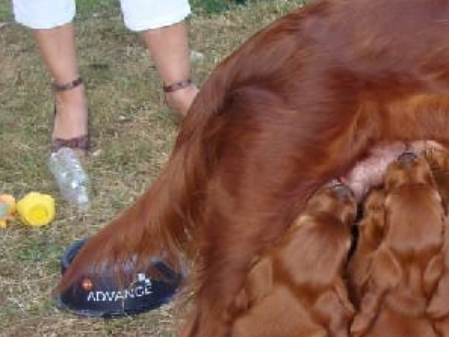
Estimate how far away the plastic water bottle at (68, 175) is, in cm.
432.8
